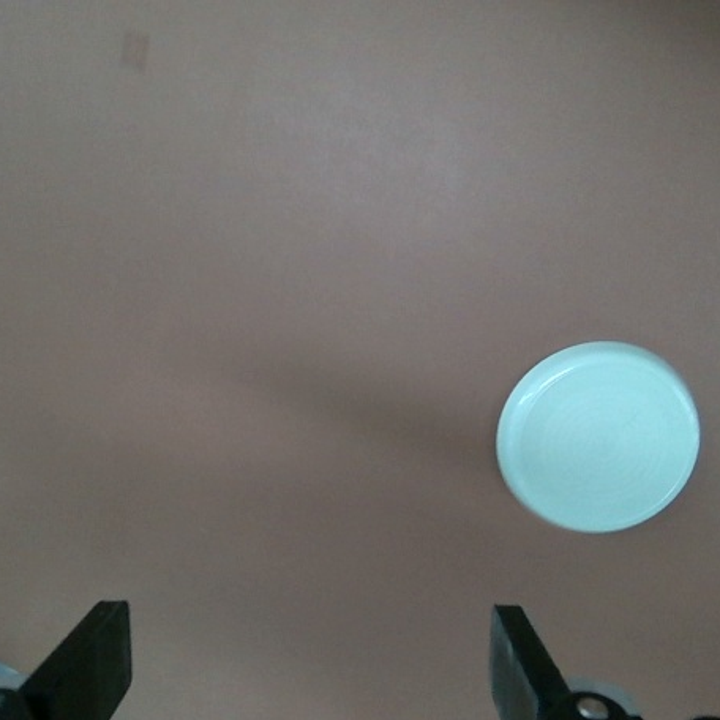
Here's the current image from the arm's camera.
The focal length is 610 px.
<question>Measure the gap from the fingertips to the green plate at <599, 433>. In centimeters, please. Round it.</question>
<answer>45 centimetres.</answer>
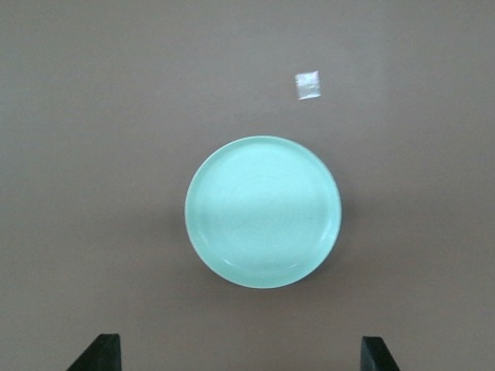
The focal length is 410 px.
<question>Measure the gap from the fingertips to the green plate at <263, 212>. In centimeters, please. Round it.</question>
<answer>34 centimetres.</answer>
